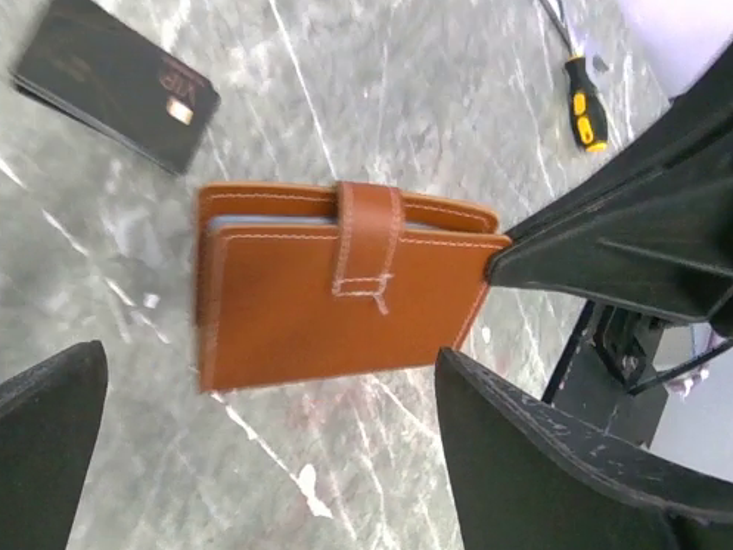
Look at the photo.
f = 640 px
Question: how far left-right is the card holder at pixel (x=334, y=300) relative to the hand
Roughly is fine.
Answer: Just about 2 cm to the right.

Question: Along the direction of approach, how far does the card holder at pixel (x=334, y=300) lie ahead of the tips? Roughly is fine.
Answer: 5 cm forward.

